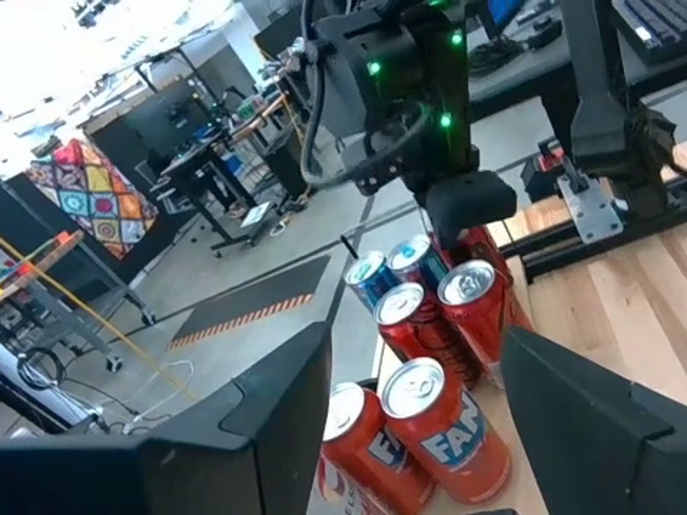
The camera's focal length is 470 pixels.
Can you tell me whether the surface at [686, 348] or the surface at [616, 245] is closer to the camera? the surface at [686, 348]
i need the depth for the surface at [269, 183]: 5105 mm
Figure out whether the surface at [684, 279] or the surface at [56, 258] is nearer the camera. the surface at [684, 279]
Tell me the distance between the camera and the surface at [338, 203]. 4012 mm
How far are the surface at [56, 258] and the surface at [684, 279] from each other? 4191 mm
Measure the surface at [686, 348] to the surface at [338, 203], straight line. 3658 mm
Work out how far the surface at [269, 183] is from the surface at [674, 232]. 4791 mm
